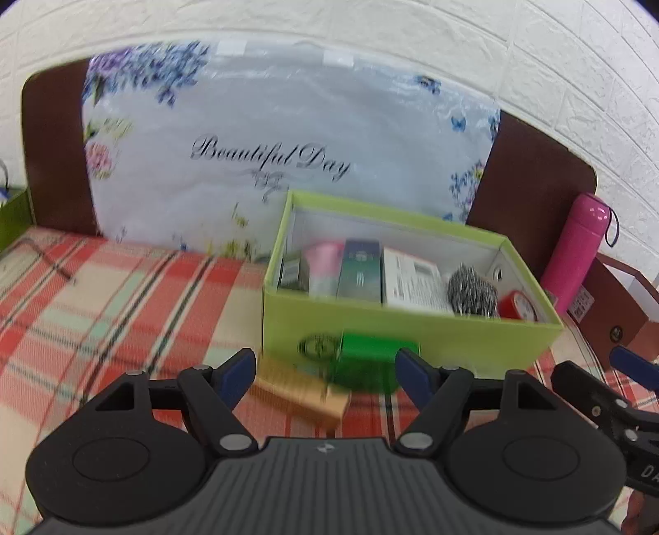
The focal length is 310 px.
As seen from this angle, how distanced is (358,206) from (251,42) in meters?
0.21

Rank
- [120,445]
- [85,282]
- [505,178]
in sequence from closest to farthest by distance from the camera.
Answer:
[120,445]
[85,282]
[505,178]

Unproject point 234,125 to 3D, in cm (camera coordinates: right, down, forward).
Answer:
(-9.3, -15.8, 27.8)

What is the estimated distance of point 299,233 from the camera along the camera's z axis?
0.35 meters

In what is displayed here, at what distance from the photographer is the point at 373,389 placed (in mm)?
243

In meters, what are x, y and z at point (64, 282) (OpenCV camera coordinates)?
(-0.307, 0.005, 0.264)

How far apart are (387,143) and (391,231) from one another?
0.10 metres

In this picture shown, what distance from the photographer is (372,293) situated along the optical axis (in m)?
0.26

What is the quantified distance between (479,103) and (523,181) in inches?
4.58

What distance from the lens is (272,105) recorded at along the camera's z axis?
0.27m

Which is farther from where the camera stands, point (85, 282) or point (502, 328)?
point (85, 282)

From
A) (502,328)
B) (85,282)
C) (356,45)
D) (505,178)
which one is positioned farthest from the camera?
(505,178)

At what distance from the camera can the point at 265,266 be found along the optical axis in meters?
0.36

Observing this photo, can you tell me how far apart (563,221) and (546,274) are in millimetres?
83

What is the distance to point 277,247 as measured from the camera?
0.24 meters

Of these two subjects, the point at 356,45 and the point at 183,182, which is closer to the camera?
the point at 356,45

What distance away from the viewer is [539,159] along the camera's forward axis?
0.948 ft

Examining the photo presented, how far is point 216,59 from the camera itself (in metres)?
0.23

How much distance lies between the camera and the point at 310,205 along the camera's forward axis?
329mm

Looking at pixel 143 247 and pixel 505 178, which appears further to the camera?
pixel 143 247

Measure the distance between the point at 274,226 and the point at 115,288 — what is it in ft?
0.65

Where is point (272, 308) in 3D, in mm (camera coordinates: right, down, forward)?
(-37, 21, 211)
